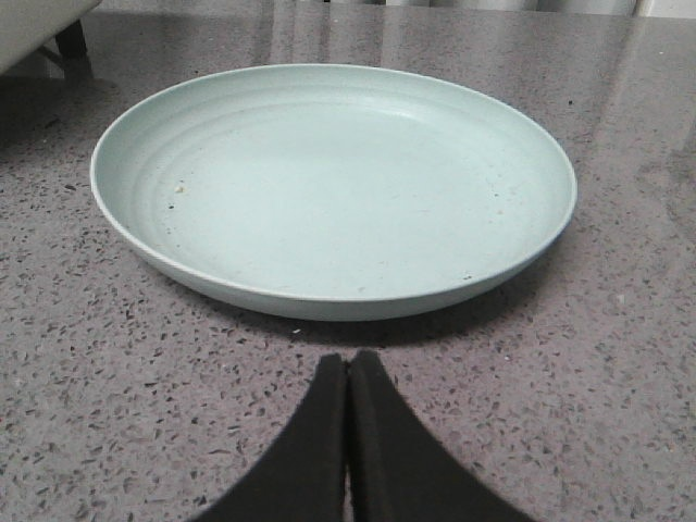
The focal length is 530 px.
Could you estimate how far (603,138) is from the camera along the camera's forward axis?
317 millimetres

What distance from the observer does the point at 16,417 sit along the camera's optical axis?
15.2 centimetres

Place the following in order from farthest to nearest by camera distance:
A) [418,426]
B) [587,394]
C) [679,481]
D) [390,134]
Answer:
[390,134], [587,394], [679,481], [418,426]

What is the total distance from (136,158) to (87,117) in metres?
0.087

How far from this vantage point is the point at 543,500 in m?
0.140

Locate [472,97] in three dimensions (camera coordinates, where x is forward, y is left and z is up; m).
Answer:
(0.288, -0.065, 0.082)

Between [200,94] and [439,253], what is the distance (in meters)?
0.158

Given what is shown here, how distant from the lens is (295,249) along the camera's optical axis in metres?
0.215

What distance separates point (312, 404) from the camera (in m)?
0.091

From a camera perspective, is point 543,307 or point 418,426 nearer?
point 418,426

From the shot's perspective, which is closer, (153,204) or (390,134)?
(153,204)

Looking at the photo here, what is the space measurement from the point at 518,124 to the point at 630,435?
16.0 centimetres

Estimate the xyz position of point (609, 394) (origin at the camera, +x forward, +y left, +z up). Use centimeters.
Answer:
(16.8, -8.1, -4.5)

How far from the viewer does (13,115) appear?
30.2cm

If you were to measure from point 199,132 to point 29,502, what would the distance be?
0.191 m

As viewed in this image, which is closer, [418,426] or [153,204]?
[418,426]

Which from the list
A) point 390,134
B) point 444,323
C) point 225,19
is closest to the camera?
point 444,323

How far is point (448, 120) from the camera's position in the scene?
294 mm

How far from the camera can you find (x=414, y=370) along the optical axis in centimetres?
17.2

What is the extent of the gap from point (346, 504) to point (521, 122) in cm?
20.9

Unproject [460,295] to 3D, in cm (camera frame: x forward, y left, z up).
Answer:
(16.9, -3.4, -1.5)

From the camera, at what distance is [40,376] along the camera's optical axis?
0.535 feet
